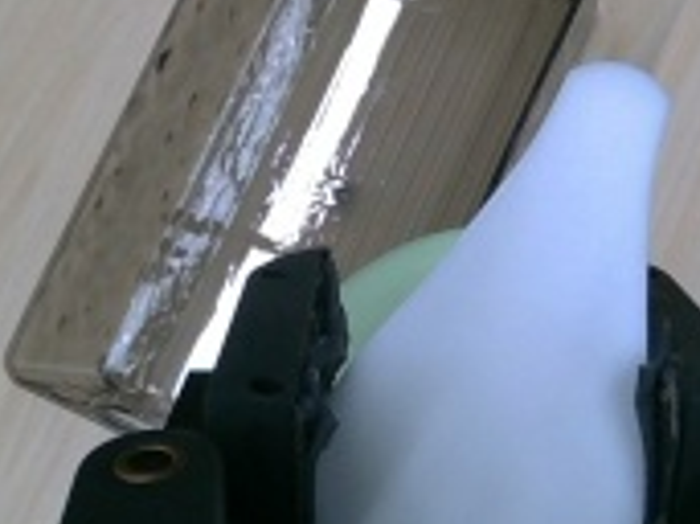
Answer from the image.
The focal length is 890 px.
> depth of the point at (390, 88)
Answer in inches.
16.8
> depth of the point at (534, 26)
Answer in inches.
16.4
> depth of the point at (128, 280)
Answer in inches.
16.7
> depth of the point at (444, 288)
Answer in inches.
3.9
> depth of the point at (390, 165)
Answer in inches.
16.5
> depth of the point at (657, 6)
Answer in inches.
16.0
